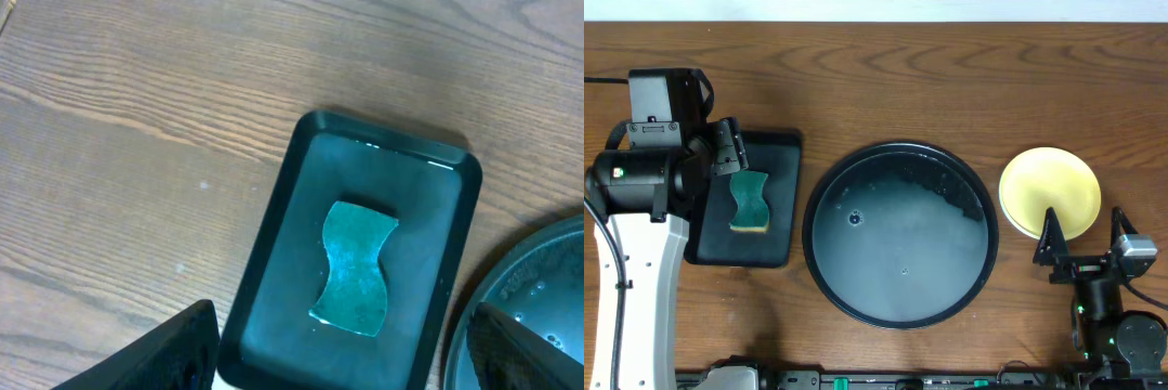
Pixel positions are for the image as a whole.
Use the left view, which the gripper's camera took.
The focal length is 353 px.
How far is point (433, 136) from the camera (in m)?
0.38
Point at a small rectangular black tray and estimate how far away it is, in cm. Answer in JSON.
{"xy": [449, 174], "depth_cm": 37.0}
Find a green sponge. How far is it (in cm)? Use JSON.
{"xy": [354, 266], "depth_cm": 33.0}
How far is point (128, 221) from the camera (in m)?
0.39
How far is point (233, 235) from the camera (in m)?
0.38
